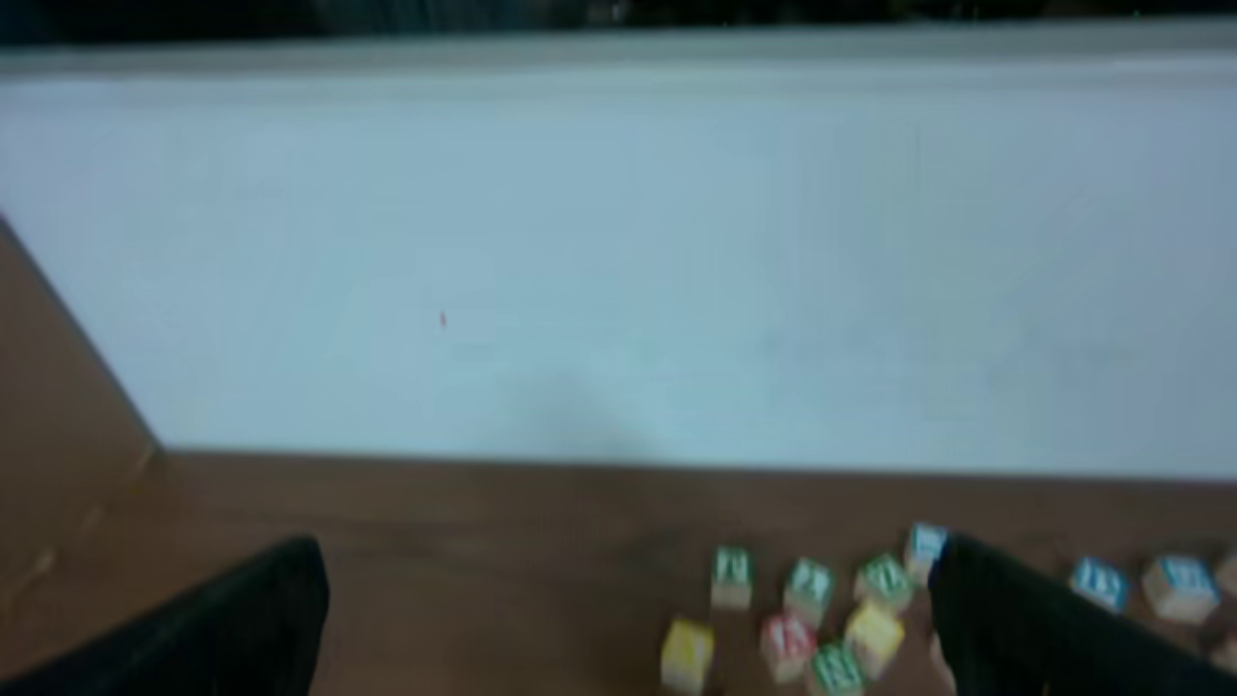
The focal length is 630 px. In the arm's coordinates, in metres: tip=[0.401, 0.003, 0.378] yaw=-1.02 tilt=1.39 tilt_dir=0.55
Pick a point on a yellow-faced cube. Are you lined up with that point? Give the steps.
Yellow-faced cube: pixel (689, 638)
Going straight down, the gripper lands: below the picture
Offset right in the picture ≈ 0.041 m
Offset up in the picture ≈ 0.179 m
Picture right, in the arm's axes = (cos(yaw), sin(yaw)) = (cos(-1.02), sin(-1.02)) = (0.523, -0.852)
Picture up, in the arm's axes = (-sin(yaw), cos(yaw)) = (0.852, 0.523)
Move = offset right · picture right + offset up · picture up = 0.041 · (0.523, -0.852) + 0.179 · (0.852, 0.523) = (0.174, 0.059) m
Goal = tip + move = (0.401, 0.003) + (0.174, 0.059) = (0.575, 0.062) m
Length of the move = √(0.174² + 0.059²) = 0.184 m
Lined up (within 0.02 m)? 0.184 ≥ 0.02, so no
